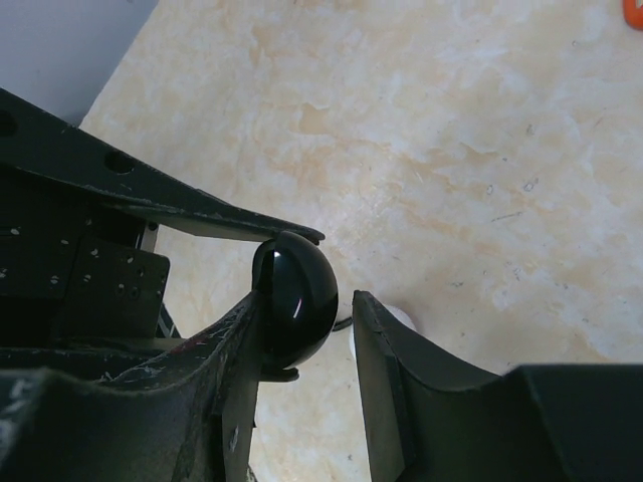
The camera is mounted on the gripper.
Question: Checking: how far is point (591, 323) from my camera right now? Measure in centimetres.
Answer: 22.9 centimetres

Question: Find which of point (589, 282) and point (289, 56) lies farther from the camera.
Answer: Point (289, 56)

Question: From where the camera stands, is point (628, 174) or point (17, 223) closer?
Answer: Point (17, 223)

